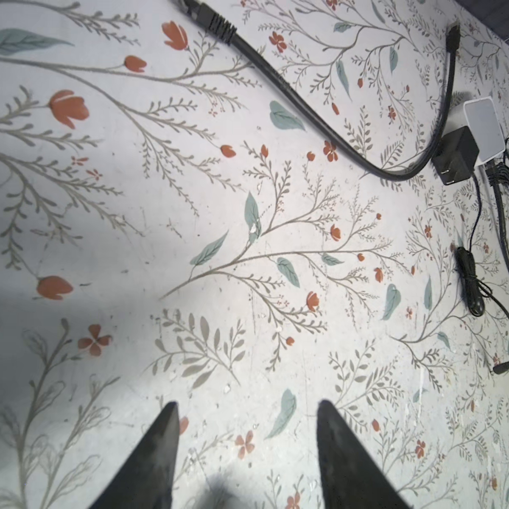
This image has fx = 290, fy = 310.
The black power adapter block seen at (455, 158) is roughly 5 cm across.
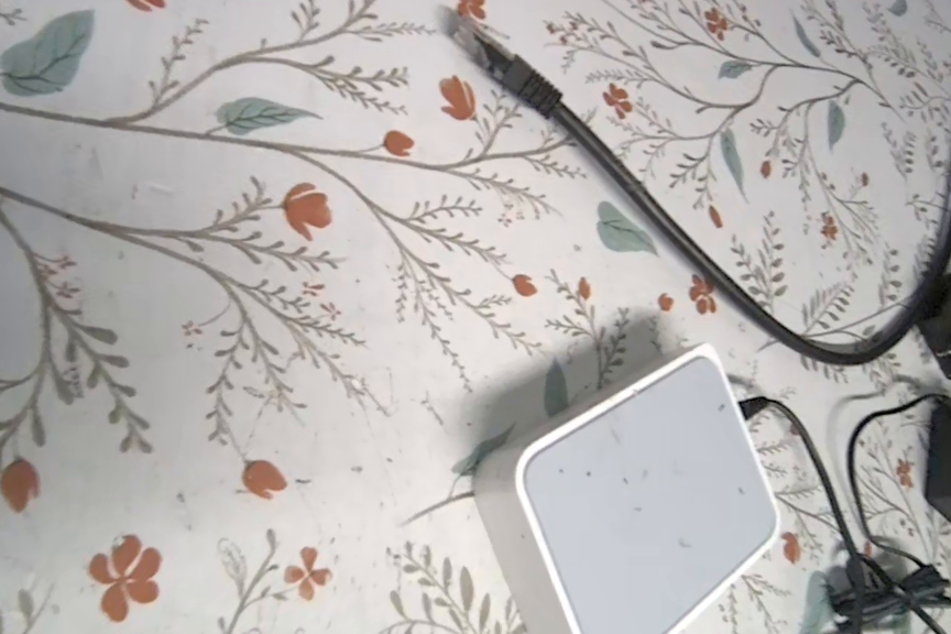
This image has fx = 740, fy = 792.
The white square plastic switch box seen at (629, 513) is roughly 7 cm across.
